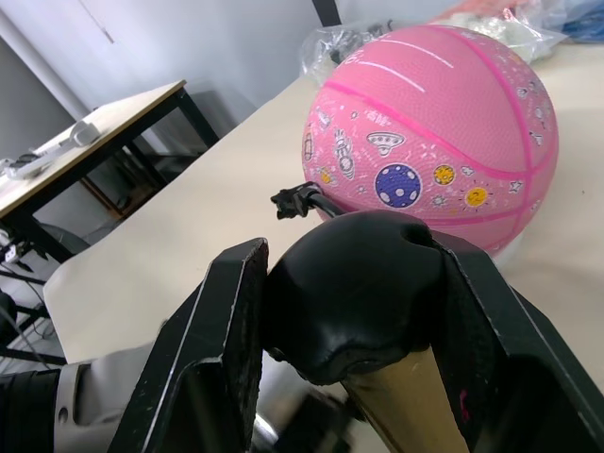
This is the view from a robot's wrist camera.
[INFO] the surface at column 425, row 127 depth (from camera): 201 mm
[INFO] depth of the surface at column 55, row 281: 668 mm
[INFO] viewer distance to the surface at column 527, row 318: 62 mm
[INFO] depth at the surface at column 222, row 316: 64 mm
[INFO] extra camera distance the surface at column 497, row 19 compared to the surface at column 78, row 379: 232 mm
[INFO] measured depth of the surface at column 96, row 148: 1272 mm
